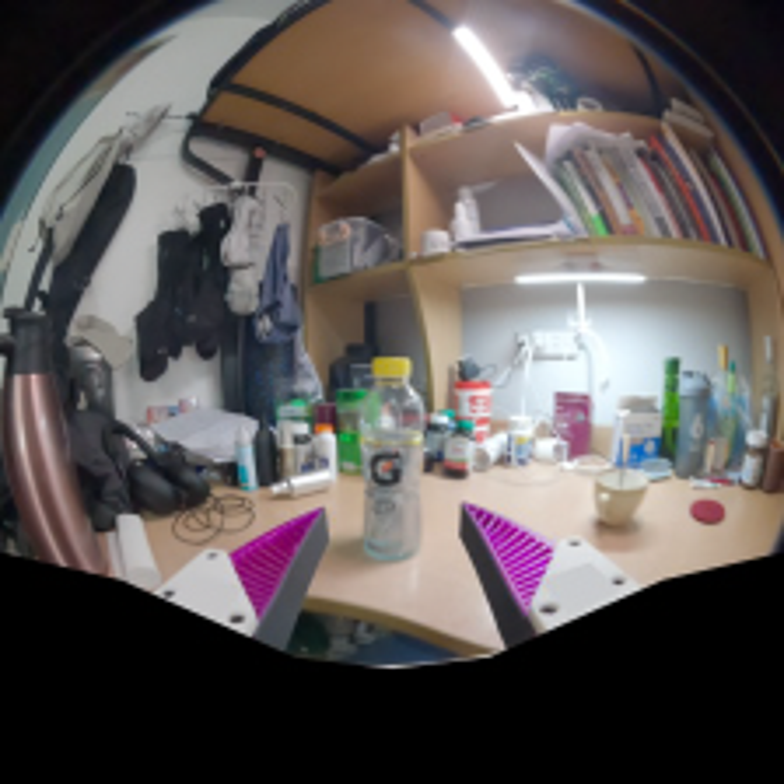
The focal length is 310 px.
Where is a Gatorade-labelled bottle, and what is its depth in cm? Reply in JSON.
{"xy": [393, 411], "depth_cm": 31.6}
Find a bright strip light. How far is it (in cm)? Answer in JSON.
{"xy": [558, 274], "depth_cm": 53.8}
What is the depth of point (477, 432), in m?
0.755
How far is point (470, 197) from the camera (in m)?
0.692
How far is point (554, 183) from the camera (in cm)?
49.5
